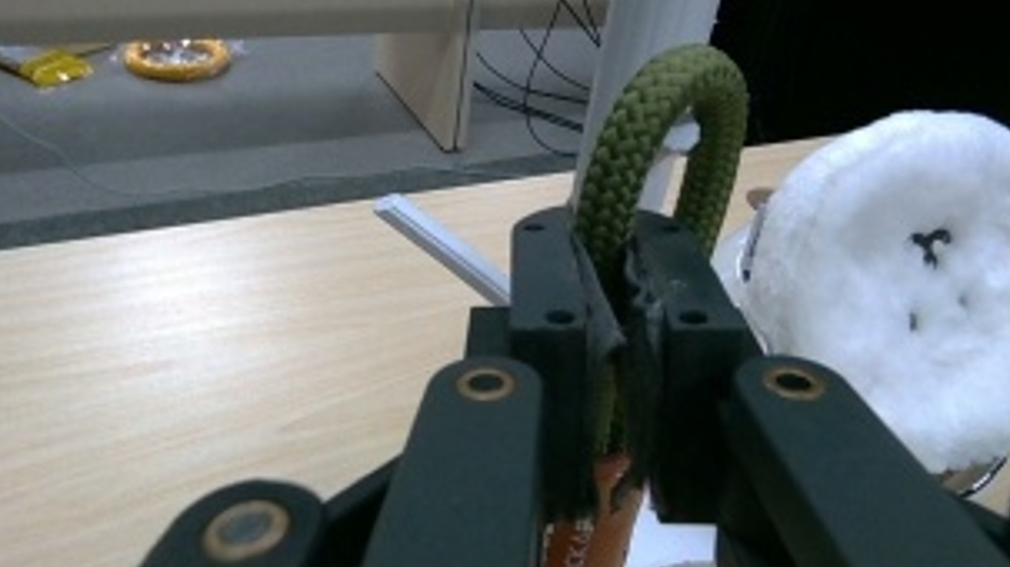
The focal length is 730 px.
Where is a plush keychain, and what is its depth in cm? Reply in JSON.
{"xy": [911, 275], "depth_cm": 25.8}
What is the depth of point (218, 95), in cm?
186.8
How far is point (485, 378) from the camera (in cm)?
7.2
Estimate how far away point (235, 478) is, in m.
0.279
